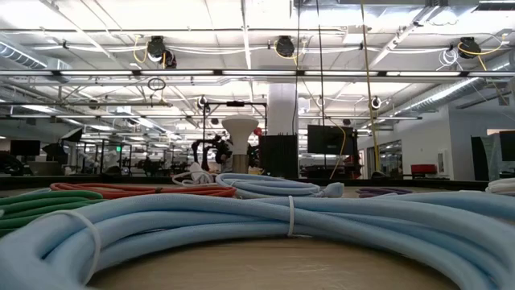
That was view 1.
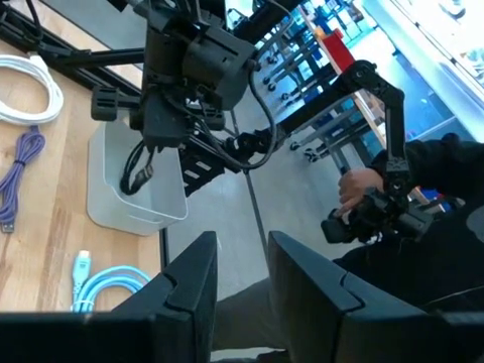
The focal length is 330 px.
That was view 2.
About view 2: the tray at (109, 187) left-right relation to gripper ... Left.
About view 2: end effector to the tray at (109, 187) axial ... 12.7 inches.
